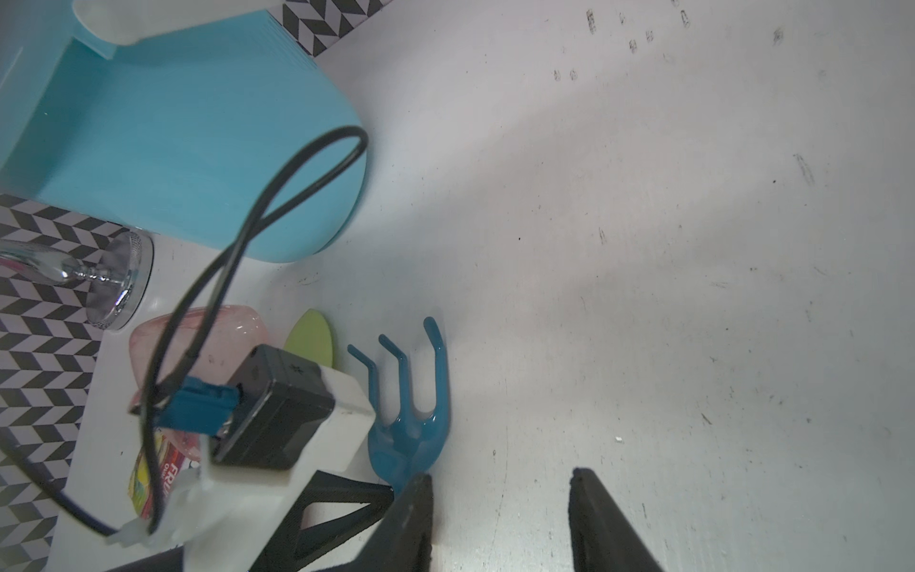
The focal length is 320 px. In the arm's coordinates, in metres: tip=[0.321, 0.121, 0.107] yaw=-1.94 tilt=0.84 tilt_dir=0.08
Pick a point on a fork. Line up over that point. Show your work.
Fork: pixel (415, 420)
Going straight down, the gripper lands at: (477, 478)
Gap right in the picture: about -0.091 m
Gap up in the picture: about 0.005 m
Picture right, in the arm's axes = (cos(yaw), sin(yaw)) = (cos(-1.94), sin(-1.94)) = (-0.361, -0.933)
Picture up, in the arm's axes = (-sin(yaw), cos(yaw)) = (0.933, -0.361)
Move = gap right * picture right + gap up * picture up = -0.091 * (-0.361, -0.933) + 0.005 * (0.933, -0.361) = (0.038, 0.083) m
Goal = tip + move = (0.321, 0.121) + (0.038, 0.083) = (0.359, 0.204) m
Length of the move = sqrt(0.038^2 + 0.083^2) = 0.091 m
Already lined up (within 0.02 m)? 0.091 >= 0.02, so no
